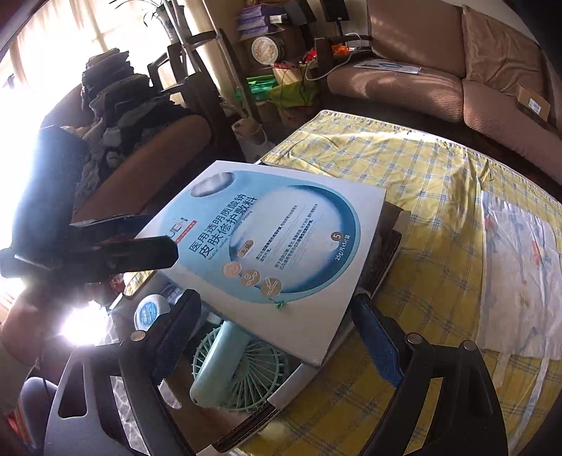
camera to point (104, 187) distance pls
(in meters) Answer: around 0.558 m
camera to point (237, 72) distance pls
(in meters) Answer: around 0.910 m
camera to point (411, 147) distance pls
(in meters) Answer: around 0.293 m
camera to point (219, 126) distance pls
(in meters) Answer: around 0.750 m
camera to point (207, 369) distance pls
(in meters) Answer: around 0.126 m
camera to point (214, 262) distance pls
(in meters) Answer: around 0.136 m
